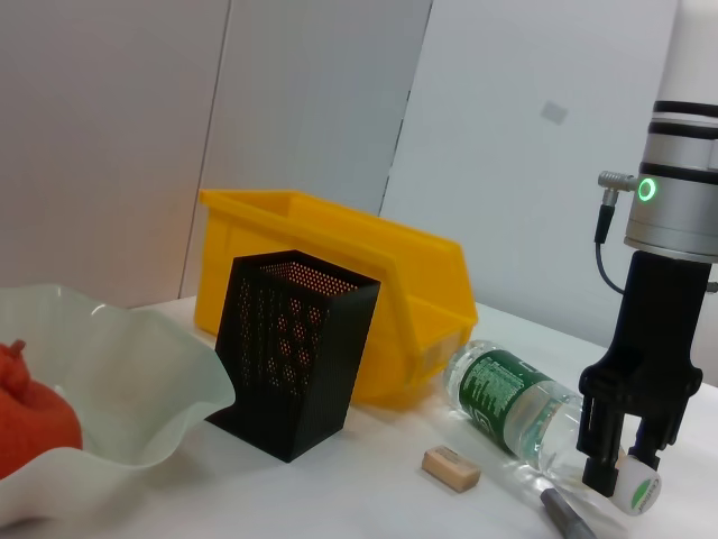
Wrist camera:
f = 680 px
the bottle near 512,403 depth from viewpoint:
479 millimetres
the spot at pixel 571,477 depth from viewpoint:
464 millimetres
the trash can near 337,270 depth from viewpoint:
465 millimetres
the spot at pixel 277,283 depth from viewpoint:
404 millimetres
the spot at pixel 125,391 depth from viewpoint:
429 millimetres
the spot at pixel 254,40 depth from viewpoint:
640 millimetres
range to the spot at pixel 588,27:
861 millimetres
